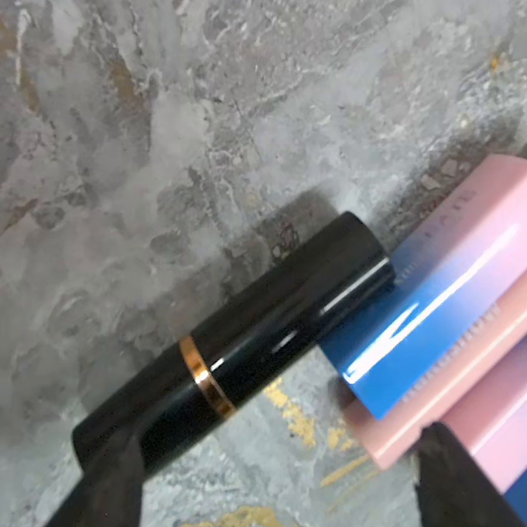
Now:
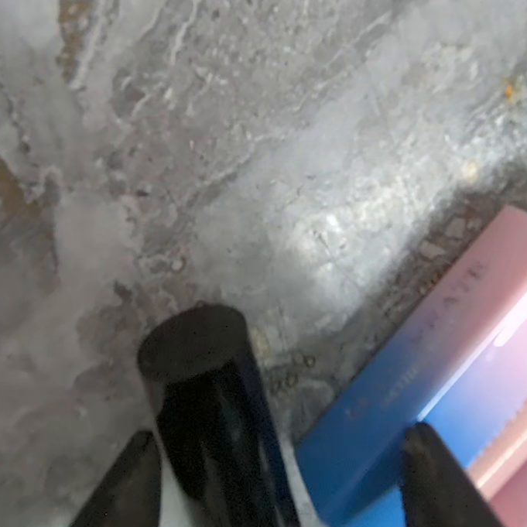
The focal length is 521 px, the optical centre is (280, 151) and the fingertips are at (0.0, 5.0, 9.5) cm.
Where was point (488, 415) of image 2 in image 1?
[467, 306]
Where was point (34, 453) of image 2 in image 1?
[112, 298]
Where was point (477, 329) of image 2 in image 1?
[462, 235]
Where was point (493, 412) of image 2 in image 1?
[471, 304]
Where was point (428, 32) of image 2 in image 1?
[435, 9]
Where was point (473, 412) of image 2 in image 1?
[456, 302]
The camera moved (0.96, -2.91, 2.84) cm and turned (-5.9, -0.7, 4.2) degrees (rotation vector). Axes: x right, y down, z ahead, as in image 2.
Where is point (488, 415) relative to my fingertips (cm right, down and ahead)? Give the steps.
Match in image 1: (467, 306)
Lens distortion: small
Corrected for the turn = (467, 306) rotated by (5.9, 0.7, -4.2) degrees = (478, 236)
Shift in y = 236 - 415 = -179 px
Pixels from centre = 236 - 151 = 85 px
Depth = (focal length * move down - pixels from centre * move ahead) / shift = (521 * (-2.91) - 85 * 2.84) / (-179) = (-1516.11 - 241.4) / (-179) = -1757.51 / (-179) = 9.8 cm
Right of the camera ≈ 3.9 cm
Down from the camera ≈ 4.7 cm
Offset = (right, down, depth) - fingertips = (3.9, 4.7, 9.8) - (0.0, 5.0, 9.5) = (3.9, -0.3, 0.3) cm
Between the fingers? maybe
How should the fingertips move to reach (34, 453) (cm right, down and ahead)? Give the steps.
Match in image 1: (112, 298)
Lens distortion: small
Corrected for the turn = (112, 298) rotated by (5.9, 0.7, -4.2) degrees = (132, 252)
Shift in y = 252 - 453 = -201 px
Pixels from centre = 252 - 151 = 101 px
Depth = (focal length * move down - pixels from centre * move ahead) / shift = (521 * (-2.91) - 101 * 2.84) / (-201) = (-1516.11 - 286.84) / (-201) = -1802.95 / (-201) = 9.0 cm
Right of the camera ≈ -4.2 cm
Down from the camera ≈ 4.9 cm
Offset = (right, down, depth) - fingertips = (-4.2, 4.9, 9.0) - (0.0, 5.0, 9.5) = (-4.2, -0.1, -0.5) cm
Between the fingers? maybe
